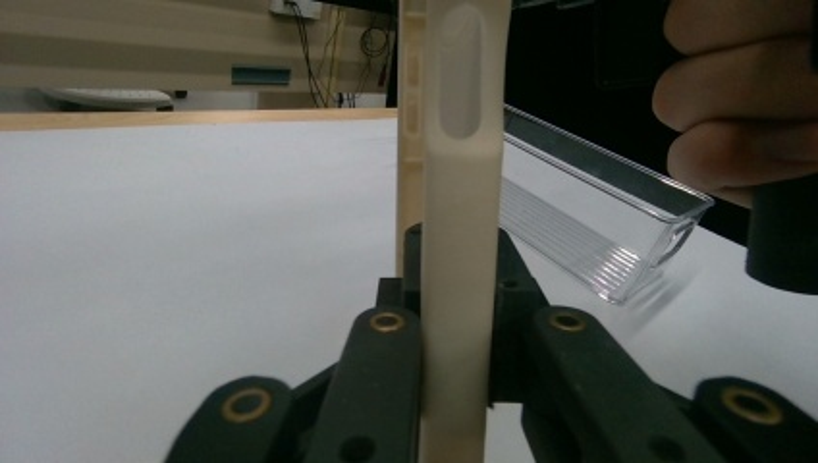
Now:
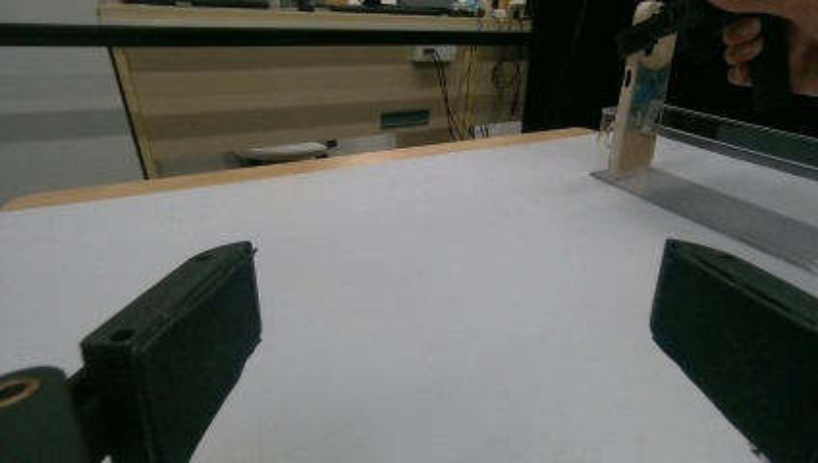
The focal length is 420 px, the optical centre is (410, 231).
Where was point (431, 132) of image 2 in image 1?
[292, 94]
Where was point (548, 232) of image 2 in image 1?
[331, 227]
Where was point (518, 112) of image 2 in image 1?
[385, 85]
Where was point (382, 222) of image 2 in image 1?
[117, 207]
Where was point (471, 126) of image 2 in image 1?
[338, 93]
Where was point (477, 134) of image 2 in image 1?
[344, 102]
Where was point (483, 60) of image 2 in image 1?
[351, 24]
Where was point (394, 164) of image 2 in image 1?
[176, 131]
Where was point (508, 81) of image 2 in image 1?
[377, 51]
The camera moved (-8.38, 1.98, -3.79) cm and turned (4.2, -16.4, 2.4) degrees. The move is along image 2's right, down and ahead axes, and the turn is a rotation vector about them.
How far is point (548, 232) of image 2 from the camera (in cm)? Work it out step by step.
In image 1: (331, 227)
Lens distortion: small
Without the rotation = (331, 227) rotated by (-4.2, 16.4, -2.4) degrees = (453, 259)
Parallax in x = 453 − 548 = -95 px
Pixels from centre = 453 − 410 = 43 px
Depth = (focal length × move right − pixels from centre × move ahead) / parallax = (420 × (-8.38) − 43 × (-3.79)) / (-95) = (-3519.6 − (-162.97)) / (-95) = -3356.63 / (-95) = 35.3 cm
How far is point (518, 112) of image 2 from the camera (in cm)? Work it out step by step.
In image 1: (385, 85)
Lens distortion: small
Without the rotation = (385, 85) rotated by (-4.2, 16.4, -2.4) degrees = (501, 115)
Parallax in x = 501 − 518 = -17 px
Pixels from centre = 501 − 410 = 91 px
Depth = (focal length × move right − pixels from centre × move ahead) / parallax = (420 × (-8.38) − 91 × (-3.79)) / (-17) = (-3519.6 − (-344.89)) / (-17) = -3174.71 / (-17) = 186.7 cm
